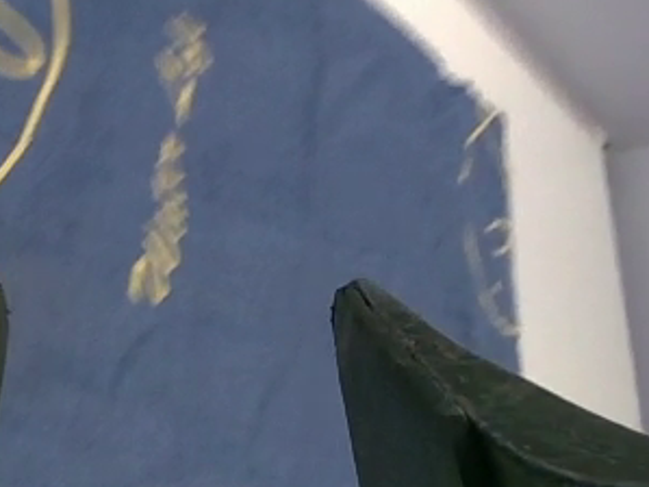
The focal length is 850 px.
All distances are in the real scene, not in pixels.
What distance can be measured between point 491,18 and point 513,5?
2.7 cm

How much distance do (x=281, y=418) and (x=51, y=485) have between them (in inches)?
5.45

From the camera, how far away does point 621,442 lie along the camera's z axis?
0.08m

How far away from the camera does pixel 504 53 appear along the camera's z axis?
83.5 cm

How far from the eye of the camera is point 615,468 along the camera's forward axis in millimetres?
71

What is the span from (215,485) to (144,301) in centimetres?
8.6

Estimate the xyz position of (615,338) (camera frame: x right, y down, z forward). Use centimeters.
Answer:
(27.6, 8.9, 86.9)

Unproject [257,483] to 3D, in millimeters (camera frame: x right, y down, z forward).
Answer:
(-32, 109, 394)

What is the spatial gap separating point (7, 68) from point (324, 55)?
9.58 inches

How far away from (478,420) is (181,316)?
30.1 cm

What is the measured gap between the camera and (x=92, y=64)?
1.204ft

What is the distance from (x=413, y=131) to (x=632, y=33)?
0.39 m

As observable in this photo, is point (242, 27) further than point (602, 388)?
No

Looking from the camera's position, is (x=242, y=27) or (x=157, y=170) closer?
(x=157, y=170)

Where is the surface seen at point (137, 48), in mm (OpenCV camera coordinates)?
(-89, -93, 393)

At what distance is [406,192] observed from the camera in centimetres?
57.6

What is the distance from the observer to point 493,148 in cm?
72.8

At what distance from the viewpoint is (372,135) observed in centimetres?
55.5

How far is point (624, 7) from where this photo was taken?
84.4 centimetres

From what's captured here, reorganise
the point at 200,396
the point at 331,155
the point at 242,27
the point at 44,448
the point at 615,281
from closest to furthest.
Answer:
the point at 44,448
the point at 200,396
the point at 242,27
the point at 331,155
the point at 615,281

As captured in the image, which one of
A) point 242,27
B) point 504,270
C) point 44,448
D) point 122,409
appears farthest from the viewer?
point 504,270

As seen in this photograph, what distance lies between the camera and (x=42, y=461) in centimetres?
30.0
